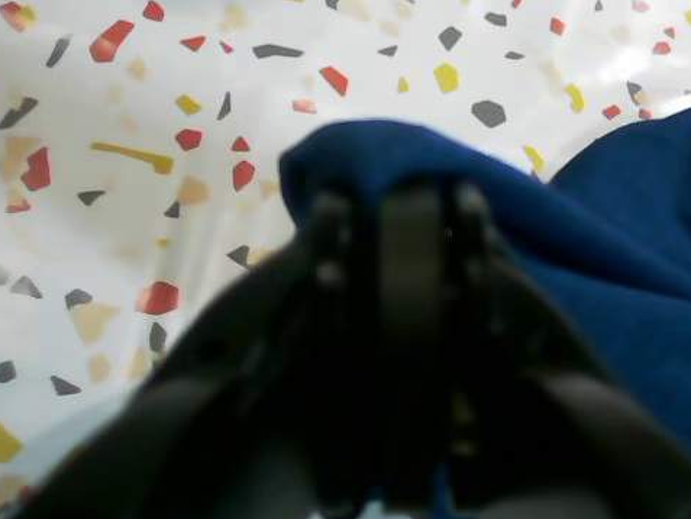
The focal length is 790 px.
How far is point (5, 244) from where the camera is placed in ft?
0.88

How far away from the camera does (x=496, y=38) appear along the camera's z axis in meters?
0.34

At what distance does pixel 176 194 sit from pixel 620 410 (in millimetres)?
229

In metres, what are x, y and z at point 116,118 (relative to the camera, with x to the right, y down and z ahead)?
(-0.082, -0.051, 0.290)

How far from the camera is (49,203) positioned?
0.903ft

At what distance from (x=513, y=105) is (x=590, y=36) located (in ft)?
0.18

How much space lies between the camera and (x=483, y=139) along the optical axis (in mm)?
318

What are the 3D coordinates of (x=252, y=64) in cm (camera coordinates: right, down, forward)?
(-3.5, -7.5, 30.9)

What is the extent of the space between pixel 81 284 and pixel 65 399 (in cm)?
3.8

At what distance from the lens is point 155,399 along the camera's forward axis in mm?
79

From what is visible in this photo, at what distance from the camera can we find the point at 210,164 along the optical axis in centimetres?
29.1

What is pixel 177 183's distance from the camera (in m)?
0.29

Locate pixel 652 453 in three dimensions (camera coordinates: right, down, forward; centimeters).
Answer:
(2.8, 1.8, 7.0)

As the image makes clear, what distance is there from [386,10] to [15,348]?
19.4 centimetres

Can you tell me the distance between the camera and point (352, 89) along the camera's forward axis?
314 mm

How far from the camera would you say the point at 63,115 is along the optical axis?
287 millimetres

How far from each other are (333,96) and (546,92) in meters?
0.09

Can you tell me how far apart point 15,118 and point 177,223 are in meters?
0.07
